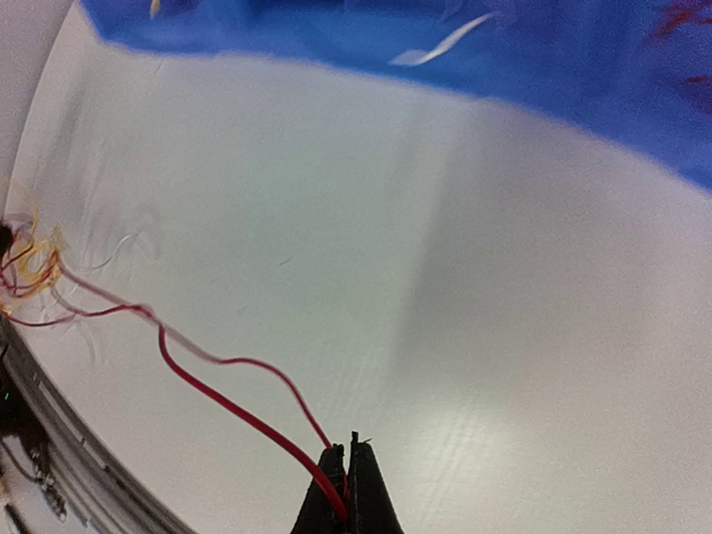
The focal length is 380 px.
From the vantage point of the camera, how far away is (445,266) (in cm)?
15.8

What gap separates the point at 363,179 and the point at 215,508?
0.236 m

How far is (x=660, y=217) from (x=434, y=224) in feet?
0.325

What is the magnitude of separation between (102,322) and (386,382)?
0.241 meters

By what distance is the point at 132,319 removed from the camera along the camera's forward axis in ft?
0.817

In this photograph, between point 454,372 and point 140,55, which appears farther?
point 140,55

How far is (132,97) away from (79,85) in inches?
5.35

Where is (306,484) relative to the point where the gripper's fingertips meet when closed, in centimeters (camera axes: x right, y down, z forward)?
(-2.2, 6.7, 9.4)

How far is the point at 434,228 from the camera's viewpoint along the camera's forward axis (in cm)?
16.0

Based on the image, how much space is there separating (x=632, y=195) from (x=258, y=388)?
20.5 centimetres

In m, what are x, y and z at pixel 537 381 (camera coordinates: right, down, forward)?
(0.079, 0.047, 0.141)

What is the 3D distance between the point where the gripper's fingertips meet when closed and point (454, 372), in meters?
0.078

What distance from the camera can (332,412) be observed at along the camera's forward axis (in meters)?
0.181

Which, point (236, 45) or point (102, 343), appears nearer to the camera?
point (236, 45)

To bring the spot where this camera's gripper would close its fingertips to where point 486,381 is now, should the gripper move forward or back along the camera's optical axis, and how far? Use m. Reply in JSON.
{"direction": "forward", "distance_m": 0.057}

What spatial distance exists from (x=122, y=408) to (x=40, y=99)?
1.407ft

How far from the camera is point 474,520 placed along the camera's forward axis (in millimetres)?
150

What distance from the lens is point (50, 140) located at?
0.333 meters

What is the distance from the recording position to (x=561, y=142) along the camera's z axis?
0.136m

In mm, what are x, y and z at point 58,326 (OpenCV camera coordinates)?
(-297, 60, 312)

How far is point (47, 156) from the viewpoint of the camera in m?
0.336

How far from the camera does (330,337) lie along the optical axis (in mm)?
181

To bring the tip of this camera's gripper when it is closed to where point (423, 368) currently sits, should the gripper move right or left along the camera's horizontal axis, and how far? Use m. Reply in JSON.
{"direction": "right", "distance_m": 0.034}

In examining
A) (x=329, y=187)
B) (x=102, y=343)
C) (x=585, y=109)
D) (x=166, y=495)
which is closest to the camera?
(x=585, y=109)

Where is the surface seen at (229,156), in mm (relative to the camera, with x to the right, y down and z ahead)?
(-68, -64, 208)

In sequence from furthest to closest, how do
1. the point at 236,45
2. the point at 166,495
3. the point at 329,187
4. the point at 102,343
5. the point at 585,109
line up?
the point at 102,343 > the point at 166,495 > the point at 236,45 > the point at 329,187 > the point at 585,109

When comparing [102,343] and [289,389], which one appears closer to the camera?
[289,389]
